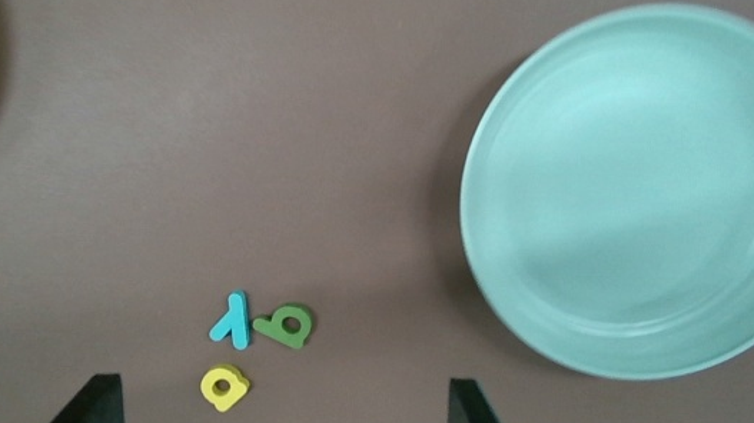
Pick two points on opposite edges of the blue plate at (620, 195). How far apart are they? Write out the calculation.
Physical size ~ 19.7 cm
Edges: (620, 10), (620, 377)
Apparent size = 377 - 10 = 367 px
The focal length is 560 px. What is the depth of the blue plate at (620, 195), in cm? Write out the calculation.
Distance = focal length * physical size / apparent size = 560 * 19.7 / 367 = 30.1 cm
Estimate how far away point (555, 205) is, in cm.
31.3
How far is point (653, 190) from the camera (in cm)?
31.0
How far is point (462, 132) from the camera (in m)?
0.316
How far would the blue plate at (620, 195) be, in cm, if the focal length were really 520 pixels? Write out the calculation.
Distance = focal length * physical size / apparent size = 520 * 19.7 / 367 = 27.9 cm
